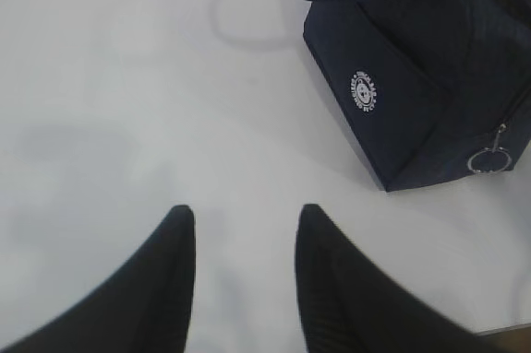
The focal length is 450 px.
Operator: How far are the tips of the gripper jaws from the lunch bag seen at <422, 68>? Round it.
Robot: 10 in
